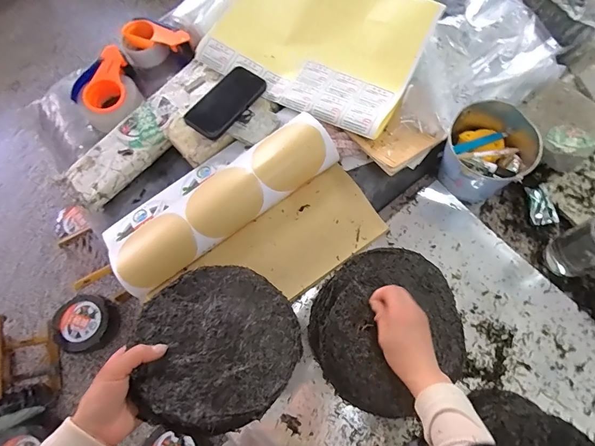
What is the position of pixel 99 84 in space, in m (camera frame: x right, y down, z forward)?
(-0.401, -0.284, 0.773)

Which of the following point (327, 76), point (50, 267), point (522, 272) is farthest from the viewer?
point (50, 267)

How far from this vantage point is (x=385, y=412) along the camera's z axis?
1.587 ft

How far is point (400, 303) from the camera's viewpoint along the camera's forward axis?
18.57 inches

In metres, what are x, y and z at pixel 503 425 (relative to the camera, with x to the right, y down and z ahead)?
(0.272, 0.267, 0.455)

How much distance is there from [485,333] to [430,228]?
0.682ft

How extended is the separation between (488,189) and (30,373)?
159.0cm

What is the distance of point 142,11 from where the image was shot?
2.124m

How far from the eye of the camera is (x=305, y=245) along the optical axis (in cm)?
66.5

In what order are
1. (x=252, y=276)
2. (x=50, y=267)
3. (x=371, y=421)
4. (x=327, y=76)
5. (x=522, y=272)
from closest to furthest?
1. (x=252, y=276)
2. (x=371, y=421)
3. (x=522, y=272)
4. (x=327, y=76)
5. (x=50, y=267)

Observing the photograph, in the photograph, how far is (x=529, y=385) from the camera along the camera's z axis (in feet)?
1.866

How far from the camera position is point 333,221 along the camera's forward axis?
26.37 inches

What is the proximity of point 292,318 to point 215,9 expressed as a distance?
68.9 cm

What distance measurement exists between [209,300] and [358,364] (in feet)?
0.746

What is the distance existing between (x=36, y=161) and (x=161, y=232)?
1457 mm

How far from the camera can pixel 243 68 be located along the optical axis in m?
0.727

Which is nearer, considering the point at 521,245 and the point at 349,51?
the point at 521,245

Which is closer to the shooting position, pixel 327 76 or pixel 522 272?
pixel 522 272

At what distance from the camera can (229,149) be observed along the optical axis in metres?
0.704

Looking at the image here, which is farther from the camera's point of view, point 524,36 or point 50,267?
point 50,267

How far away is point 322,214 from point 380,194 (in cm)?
12.2

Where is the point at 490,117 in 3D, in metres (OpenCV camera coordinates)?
(0.357, -0.195, 0.640)

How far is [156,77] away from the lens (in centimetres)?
85.3
